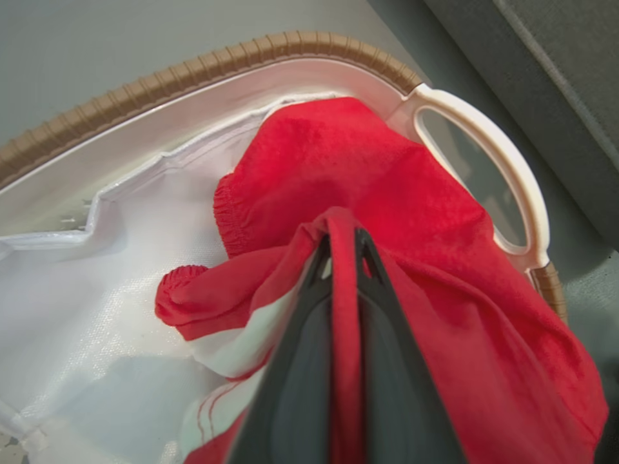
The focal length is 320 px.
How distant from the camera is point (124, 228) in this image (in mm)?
187

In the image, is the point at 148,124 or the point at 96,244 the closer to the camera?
the point at 148,124

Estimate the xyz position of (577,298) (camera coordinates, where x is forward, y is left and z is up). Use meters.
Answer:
(0.340, -0.320, -0.080)

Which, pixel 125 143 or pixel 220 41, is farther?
pixel 220 41

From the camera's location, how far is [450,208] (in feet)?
0.495

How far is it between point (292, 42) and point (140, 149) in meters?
0.091

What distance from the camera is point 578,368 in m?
0.120

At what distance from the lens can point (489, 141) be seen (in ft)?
0.452

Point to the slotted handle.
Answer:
(531, 187)

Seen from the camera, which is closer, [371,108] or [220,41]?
[371,108]

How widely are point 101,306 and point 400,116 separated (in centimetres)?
21.1

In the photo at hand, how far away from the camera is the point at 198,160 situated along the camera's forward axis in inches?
7.40

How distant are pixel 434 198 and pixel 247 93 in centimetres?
11.1

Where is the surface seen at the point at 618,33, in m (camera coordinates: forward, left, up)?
(0.174, -0.203, 0.131)

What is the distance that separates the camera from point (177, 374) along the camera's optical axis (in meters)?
0.213

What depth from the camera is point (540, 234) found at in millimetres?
142

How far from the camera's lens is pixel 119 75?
11.35 inches

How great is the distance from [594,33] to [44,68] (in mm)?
438
